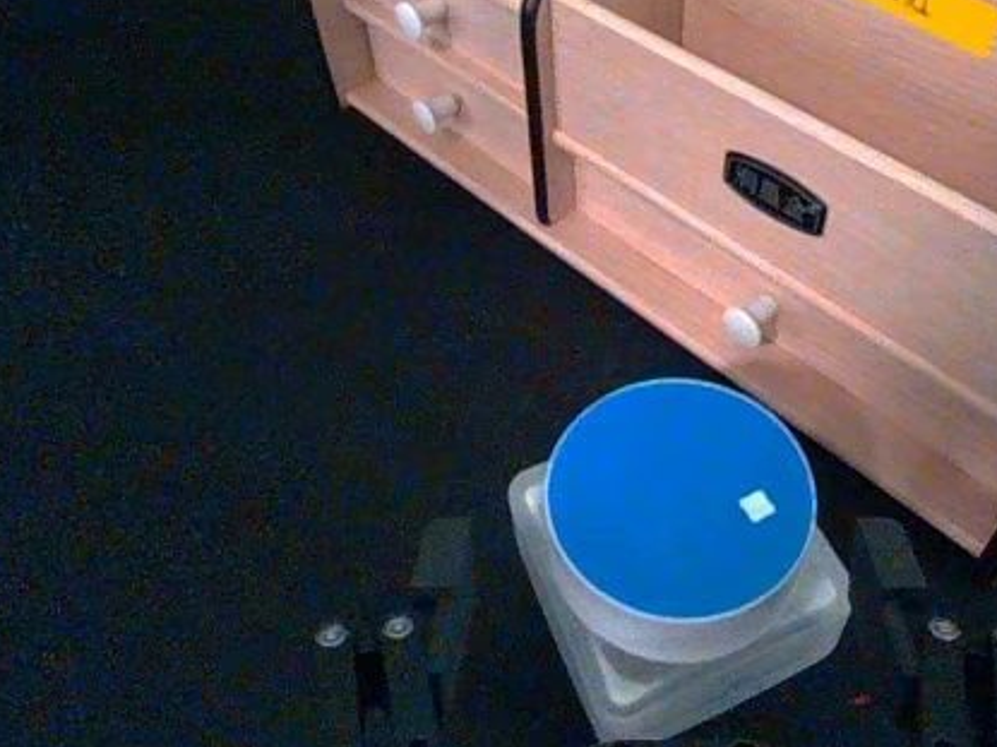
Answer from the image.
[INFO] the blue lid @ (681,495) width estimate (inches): 2.1
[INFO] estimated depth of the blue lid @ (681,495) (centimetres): 18.6
